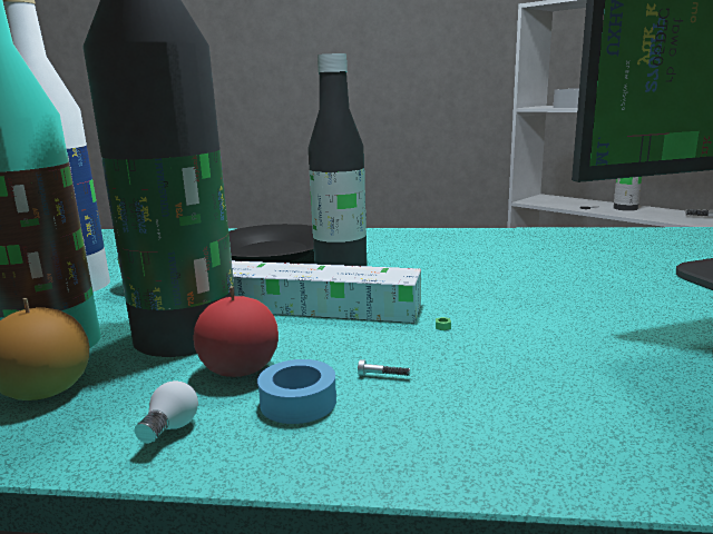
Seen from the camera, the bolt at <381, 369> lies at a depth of 40 centimetres.
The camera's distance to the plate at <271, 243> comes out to 75 centimetres.
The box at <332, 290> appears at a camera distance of 50 centimetres.
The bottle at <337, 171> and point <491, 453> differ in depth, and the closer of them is point <491, 453>.
